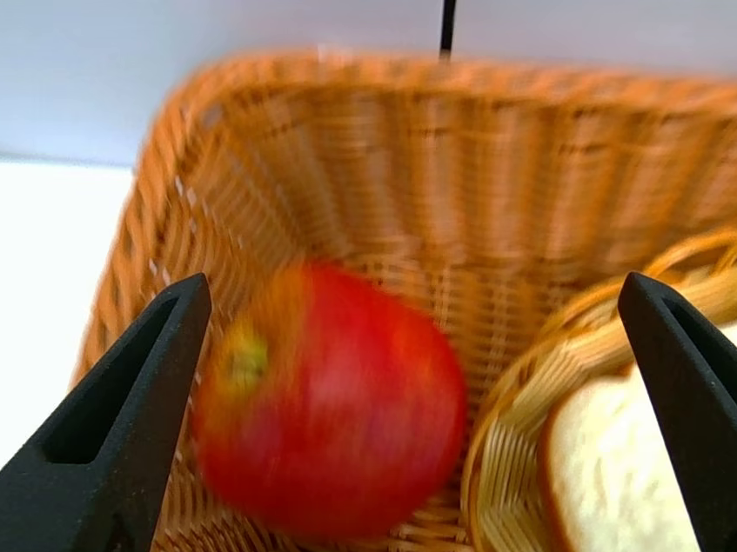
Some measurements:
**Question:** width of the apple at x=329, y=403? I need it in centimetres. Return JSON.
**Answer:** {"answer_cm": 7.3}

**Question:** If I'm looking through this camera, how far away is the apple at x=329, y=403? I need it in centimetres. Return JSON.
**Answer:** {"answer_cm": 14.0}

